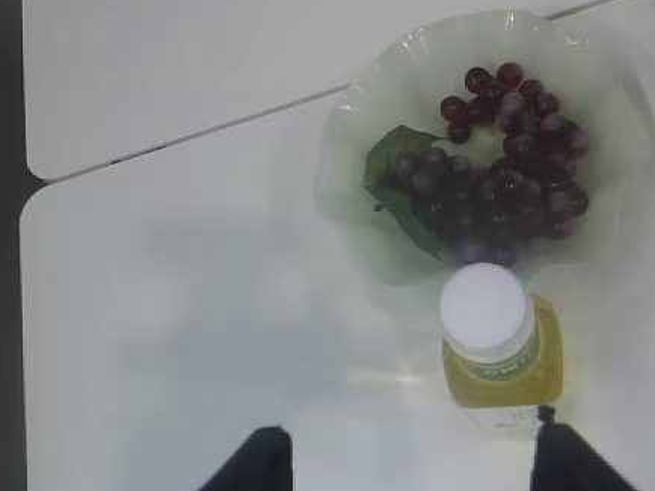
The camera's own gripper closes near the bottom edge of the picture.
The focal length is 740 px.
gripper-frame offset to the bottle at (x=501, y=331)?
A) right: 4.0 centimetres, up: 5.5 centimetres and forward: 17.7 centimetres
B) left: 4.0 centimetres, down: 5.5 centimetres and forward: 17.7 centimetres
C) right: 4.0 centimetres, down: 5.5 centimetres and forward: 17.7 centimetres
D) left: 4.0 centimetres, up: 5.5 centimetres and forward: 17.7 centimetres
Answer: C) right: 4.0 centimetres, down: 5.5 centimetres and forward: 17.7 centimetres
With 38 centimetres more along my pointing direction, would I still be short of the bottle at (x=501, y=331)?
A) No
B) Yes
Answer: A) No
